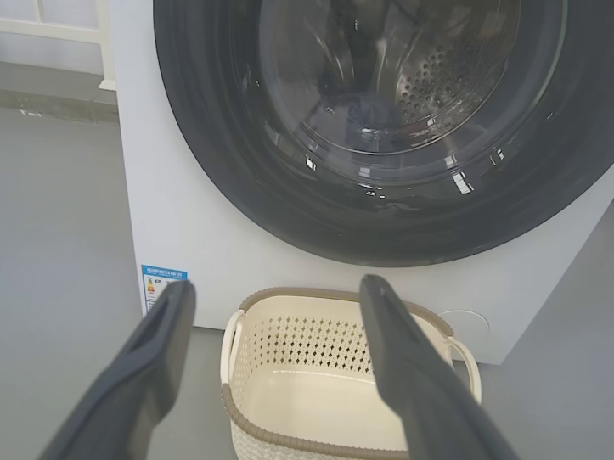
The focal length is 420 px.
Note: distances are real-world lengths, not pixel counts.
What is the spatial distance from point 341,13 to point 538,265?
0.402 meters

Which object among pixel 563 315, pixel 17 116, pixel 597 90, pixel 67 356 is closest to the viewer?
pixel 597 90

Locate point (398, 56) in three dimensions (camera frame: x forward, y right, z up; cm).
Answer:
(44.1, 9.7, 18.3)

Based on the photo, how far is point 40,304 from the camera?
25.53 inches

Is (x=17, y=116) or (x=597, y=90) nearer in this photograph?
(x=597, y=90)

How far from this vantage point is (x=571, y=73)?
40.1cm

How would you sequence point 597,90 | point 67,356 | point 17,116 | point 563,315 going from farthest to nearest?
point 17,116, point 563,315, point 67,356, point 597,90

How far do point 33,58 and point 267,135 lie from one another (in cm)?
118.2

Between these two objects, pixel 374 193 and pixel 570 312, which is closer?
pixel 374 193

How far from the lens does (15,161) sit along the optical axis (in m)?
0.990

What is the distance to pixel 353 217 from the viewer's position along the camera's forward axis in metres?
0.485

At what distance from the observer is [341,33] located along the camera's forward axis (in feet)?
1.417

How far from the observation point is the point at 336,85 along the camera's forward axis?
0.461 meters

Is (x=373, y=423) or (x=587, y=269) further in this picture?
(x=587, y=269)

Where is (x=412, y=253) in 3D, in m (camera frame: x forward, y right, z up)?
(0.499, 0.122, -0.028)

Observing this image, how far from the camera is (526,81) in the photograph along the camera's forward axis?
425 millimetres

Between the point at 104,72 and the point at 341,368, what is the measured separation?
1.079m

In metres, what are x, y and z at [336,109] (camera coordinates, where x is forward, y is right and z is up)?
(0.471, 0.033, 0.136)

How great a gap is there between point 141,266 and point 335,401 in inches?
13.12

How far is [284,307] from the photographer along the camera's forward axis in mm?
586

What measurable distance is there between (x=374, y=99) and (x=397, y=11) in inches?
3.61

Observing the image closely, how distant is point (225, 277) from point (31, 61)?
113.6 centimetres

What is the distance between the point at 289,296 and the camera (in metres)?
0.579
